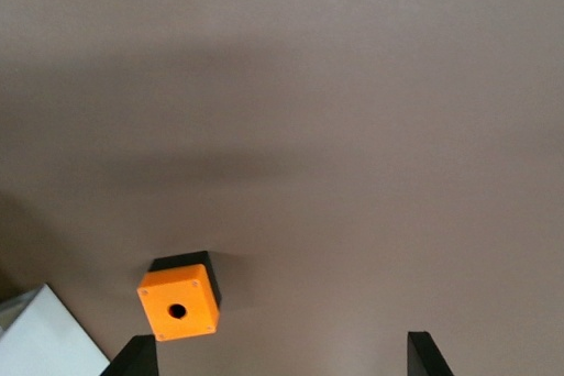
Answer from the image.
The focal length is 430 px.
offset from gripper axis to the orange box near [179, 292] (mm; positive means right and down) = [-134, 99]
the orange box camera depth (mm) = 480
